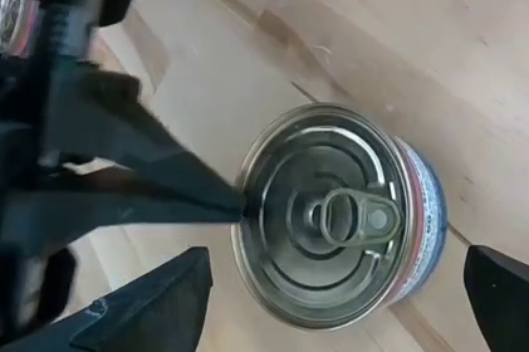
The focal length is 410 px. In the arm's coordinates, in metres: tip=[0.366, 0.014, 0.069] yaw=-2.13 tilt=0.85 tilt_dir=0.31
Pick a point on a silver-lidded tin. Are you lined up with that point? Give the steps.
Silver-lidded tin: at (339, 234)
Going straight down, the gripper lands at: (409, 265)
Gap right in the image ≈ -0.021 m
Gap up in the image ≈ 0.011 m
Image right, in the arm's axes = (cos(yaw), sin(yaw)) = (cos(-2.13), sin(-2.13)) = (-0.531, -0.848)
Image up, in the arm's axes = (-sin(yaw), cos(yaw)) = (0.848, -0.531)
Move = gap right * image right + gap up * image up = -0.021 * (-0.531, -0.848) + 0.011 * (0.848, -0.531) = (0.020, 0.012) m
Target = tip + move = (0.366, 0.014) + (0.020, 0.012) = (0.386, 0.026) m
Length of the move = sqrt(0.020^2 + 0.012^2) = 0.023 m
Lined up (within 0.02 m)? 0.023 >= 0.02, so no
